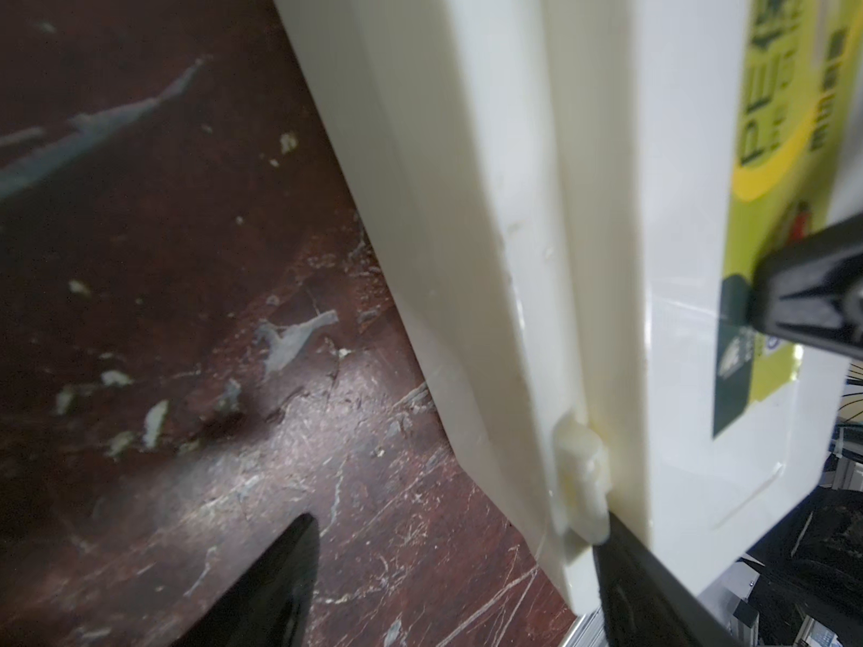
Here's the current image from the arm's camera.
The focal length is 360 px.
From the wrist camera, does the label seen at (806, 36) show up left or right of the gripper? Right.
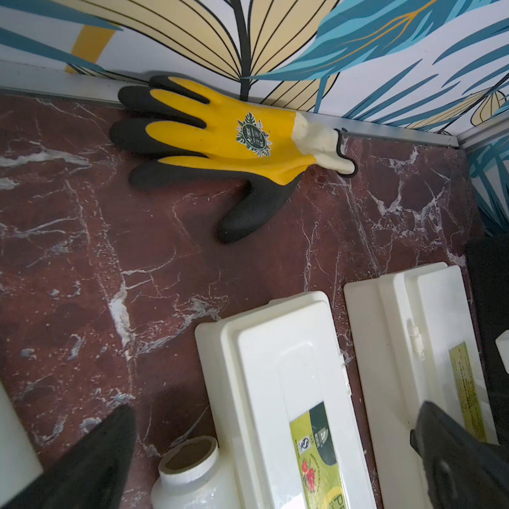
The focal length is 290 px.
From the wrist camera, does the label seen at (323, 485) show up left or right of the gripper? Right.
